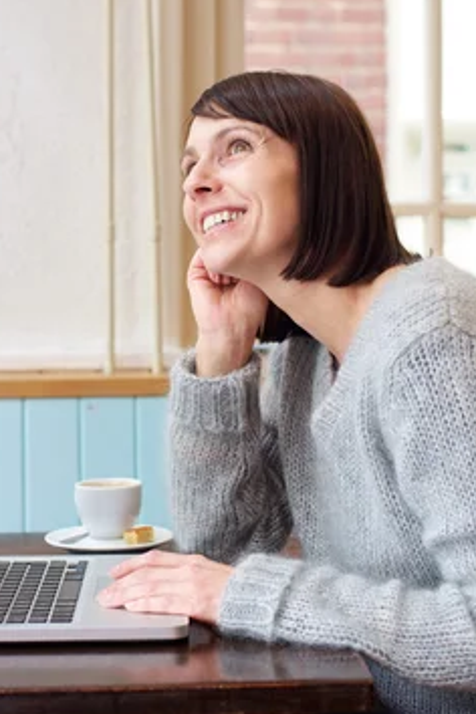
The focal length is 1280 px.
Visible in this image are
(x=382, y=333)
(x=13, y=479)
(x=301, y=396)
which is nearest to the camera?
(x=382, y=333)

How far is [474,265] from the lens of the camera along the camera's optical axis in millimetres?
2511

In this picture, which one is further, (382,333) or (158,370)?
(158,370)

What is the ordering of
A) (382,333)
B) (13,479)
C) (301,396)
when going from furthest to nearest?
(13,479), (301,396), (382,333)

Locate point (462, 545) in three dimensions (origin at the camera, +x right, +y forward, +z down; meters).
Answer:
(0.19, 1.10, 0.16)

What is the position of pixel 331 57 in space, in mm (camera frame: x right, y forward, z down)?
(186, 2511, -593)

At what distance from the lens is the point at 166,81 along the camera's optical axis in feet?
7.52

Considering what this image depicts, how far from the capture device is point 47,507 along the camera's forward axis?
2.22m

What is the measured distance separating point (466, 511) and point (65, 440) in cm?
124

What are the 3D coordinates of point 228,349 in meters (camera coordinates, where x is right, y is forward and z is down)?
(-0.01, 1.53, -0.01)

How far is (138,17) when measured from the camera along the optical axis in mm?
2275

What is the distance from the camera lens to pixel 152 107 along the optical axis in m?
2.26

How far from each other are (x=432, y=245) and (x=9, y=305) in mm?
808

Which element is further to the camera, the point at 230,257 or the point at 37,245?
the point at 37,245

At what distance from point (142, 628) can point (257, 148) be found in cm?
54

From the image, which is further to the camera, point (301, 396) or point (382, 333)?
point (301, 396)

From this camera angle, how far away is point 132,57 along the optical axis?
7.48 ft

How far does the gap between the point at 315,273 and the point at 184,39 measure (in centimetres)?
109

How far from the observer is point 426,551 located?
4.01ft

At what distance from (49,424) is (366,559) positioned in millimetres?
1032

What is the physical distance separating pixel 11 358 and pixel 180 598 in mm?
1178

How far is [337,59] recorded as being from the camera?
251cm

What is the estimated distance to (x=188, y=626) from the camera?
3.77 ft
